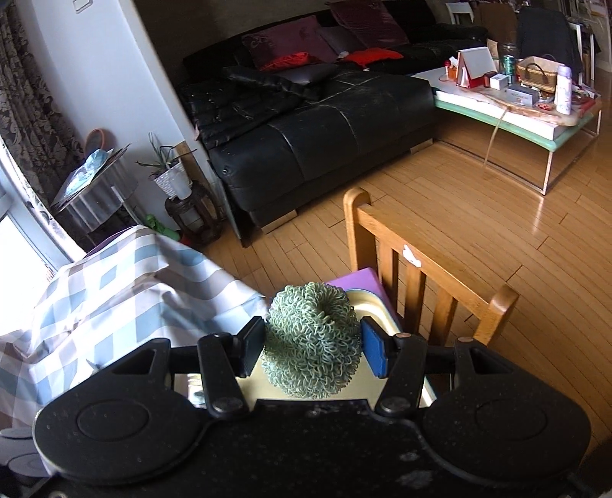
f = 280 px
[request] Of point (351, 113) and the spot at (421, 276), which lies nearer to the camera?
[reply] The spot at (421, 276) is closest.
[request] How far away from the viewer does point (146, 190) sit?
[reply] Close to 108.9 cm.
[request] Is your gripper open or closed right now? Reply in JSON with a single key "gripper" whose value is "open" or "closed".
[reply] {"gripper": "open"}
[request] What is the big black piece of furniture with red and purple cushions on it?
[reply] A sofa
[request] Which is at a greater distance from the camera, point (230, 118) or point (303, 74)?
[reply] My answer is point (303, 74).
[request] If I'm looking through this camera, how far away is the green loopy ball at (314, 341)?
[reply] Somewhere near 11.6 cm.
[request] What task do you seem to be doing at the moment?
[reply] Grasping or releasing a green loopy ball
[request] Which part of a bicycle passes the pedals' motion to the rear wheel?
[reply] The chain
